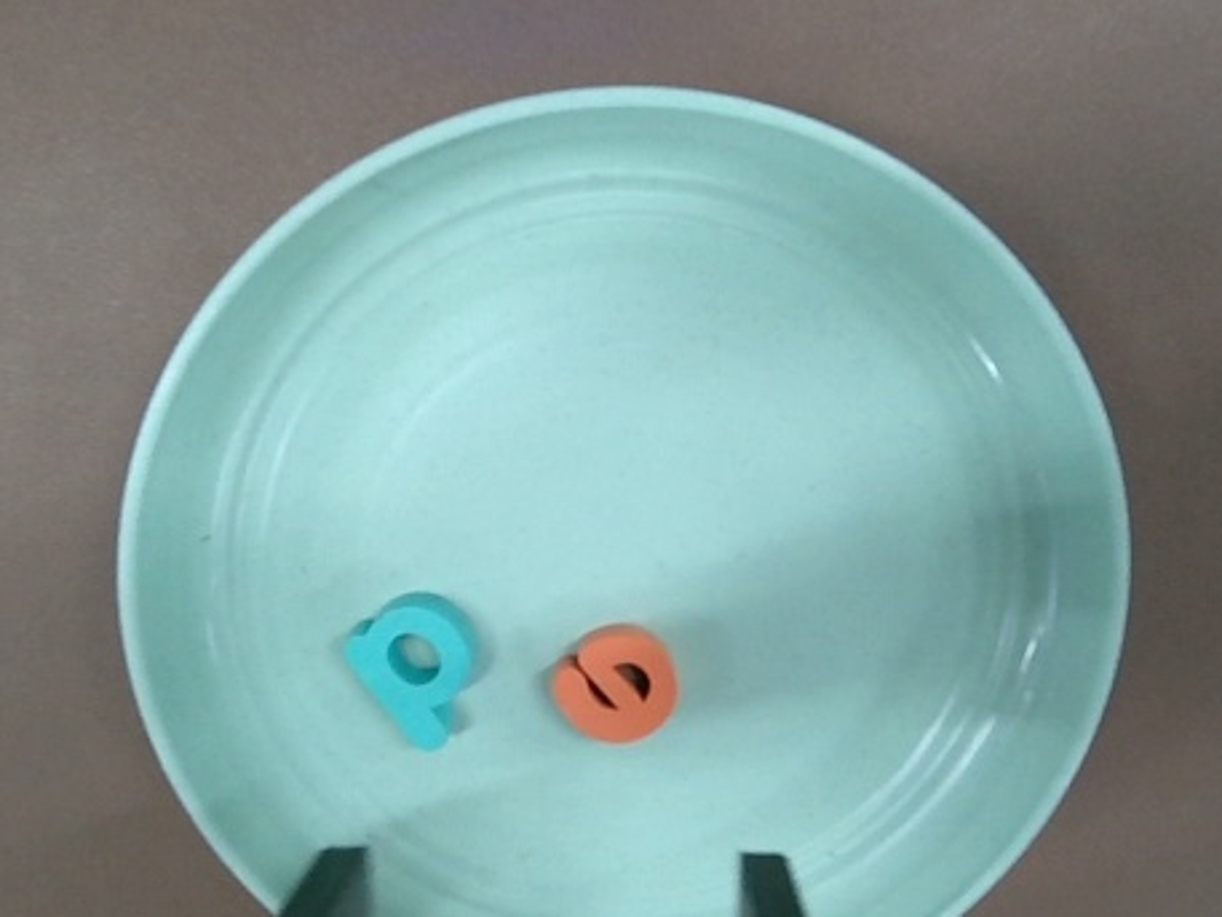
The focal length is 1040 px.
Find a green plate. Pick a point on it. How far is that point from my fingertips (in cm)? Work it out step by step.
Where the fingertips would meet: pixel (558, 905), depth ~ 16.4 cm
Green plate: pixel (889, 364), depth ~ 21.0 cm
Forward = object depth - fingertip depth = 21.0 - 16.4 = 4.6 cm
Right of the fingertips ~ 6.4 cm
Down from the fingertips ~ -9.3 cm
Distance = sqrt(forward**2 + right**2 + down**2) = sqrt(4.6**2 + 6.4**2 + (-9.3)**2) = 12.2 cm
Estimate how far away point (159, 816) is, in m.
0.241
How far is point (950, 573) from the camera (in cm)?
22.4
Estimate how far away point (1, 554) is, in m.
0.222
